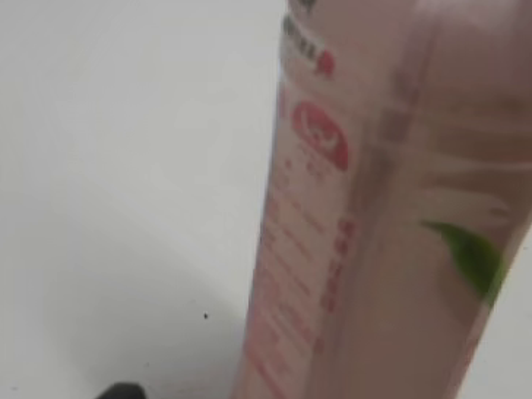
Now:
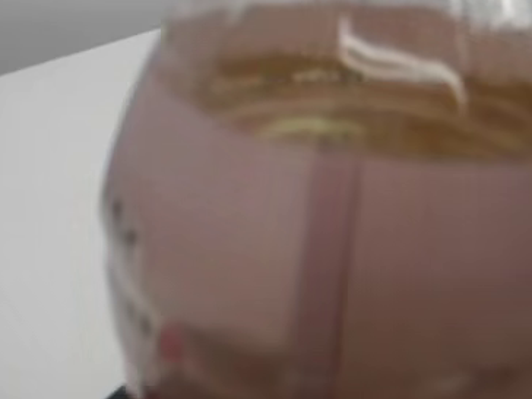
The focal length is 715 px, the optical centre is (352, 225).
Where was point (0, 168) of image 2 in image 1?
[123, 40]
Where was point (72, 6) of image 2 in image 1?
out of view
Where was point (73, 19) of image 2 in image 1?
out of view
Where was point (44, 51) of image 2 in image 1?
out of view
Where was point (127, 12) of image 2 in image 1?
out of view
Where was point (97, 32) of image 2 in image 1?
out of view
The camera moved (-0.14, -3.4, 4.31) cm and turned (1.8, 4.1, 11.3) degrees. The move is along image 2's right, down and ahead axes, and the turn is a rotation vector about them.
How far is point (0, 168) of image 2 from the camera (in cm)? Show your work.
Same point in image 1: (123, 40)
Lens distortion: small
Without the rotation = (123, 40) rotated by (-1.8, -4.1, -11.3) degrees = (37, 113)
Disparity in y = 113 − 168 = -55 px
Pixels from centre = 113 − 225 = -112 px
Depth = (focal length × move down − pixels from centre × move ahead) / disparity = (715 × (-3.4) − (-112) × 4.31) / (-55) = (-2431 − (-482.72)) / (-55) = -1948.28 / (-55) = 35.4 cm
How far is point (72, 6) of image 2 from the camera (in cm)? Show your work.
Same point in image 1: out of view, so can't triangulate
Depth ≈ 49.7 cm
